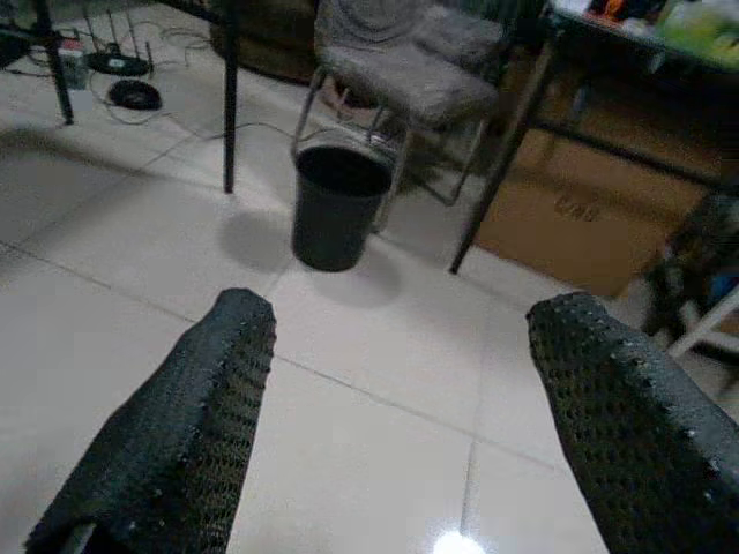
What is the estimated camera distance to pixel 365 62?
126.6 centimetres

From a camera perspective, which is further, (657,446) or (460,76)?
(460,76)

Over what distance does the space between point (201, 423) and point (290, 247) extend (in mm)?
1223

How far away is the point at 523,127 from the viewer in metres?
1.074

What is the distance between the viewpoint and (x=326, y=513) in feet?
2.660

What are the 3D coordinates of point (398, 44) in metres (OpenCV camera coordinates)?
(0.092, -0.718, 1.491)

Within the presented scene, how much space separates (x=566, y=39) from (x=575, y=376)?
3.436 feet

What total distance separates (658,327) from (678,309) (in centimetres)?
7.6

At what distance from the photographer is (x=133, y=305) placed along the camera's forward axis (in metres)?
1.011

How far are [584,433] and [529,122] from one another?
1.098m

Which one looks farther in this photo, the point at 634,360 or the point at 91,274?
the point at 91,274

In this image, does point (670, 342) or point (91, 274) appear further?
point (670, 342)

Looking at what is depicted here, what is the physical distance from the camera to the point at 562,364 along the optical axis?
0.296ft

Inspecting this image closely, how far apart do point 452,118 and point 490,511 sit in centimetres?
94.3

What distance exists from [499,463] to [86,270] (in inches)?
38.68

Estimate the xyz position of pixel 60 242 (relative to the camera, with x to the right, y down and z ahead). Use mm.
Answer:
(-721, -64, 1093)

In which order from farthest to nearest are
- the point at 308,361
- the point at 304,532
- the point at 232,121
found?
1. the point at 232,121
2. the point at 308,361
3. the point at 304,532

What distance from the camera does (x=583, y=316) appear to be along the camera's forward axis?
90 mm

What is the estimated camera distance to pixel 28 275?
100.8 centimetres

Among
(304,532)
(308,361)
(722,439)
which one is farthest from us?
(308,361)

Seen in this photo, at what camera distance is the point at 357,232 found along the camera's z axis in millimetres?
1151

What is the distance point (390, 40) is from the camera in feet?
4.808

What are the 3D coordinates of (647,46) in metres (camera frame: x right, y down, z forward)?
(0.539, -0.436, 0.915)
